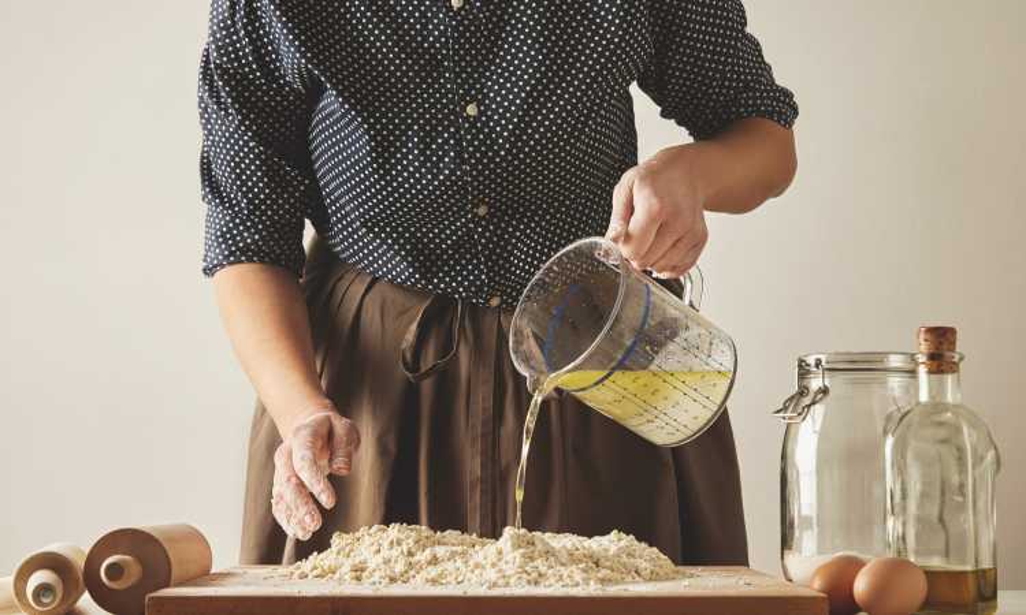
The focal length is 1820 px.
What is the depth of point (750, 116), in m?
1.741
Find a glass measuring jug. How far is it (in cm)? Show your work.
Position in the image: (624, 345)
Edge pixels: (528, 284), (722, 405)
Apparent span = sqrt((722 - 528)**2 + (405 - 284)**2) = 229 px
Actual span ~ 17.7 cm
Distance from the camera = focal length * actual span / apparent span = 1820 * 17.7 / 229 = 140.7 cm
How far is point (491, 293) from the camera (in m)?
1.665
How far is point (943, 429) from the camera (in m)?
1.328
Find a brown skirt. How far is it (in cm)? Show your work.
Position in the image: (475, 436)
Edge pixels: (257, 407), (742, 518)
Apparent span = sqrt((742 - 257)**2 + (518 - 407)**2) = 498 px
Actual span ~ 45.2 cm
Distance from the camera = focal length * actual span / apparent span = 1820 * 45.2 / 498 = 165.2 cm
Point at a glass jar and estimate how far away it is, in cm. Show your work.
Position in the image: (837, 454)
Edge pixels: (805, 582), (862, 353)
Apparent span = sqrt((862 - 805)**2 + (582 - 353)**2) = 236 px
Actual span ~ 18.4 cm
Distance from the camera = focal length * actual span / apparent span = 1820 * 18.4 / 236 = 141.9 cm
